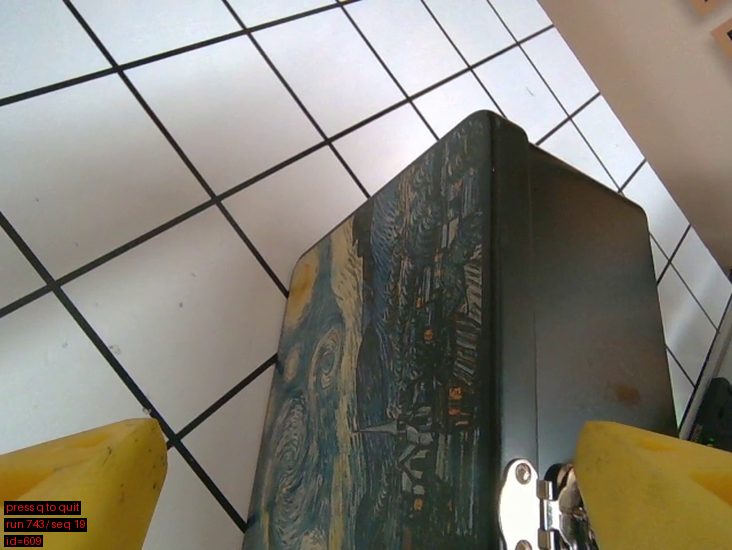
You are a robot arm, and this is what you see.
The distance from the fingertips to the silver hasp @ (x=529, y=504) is 4 cm.
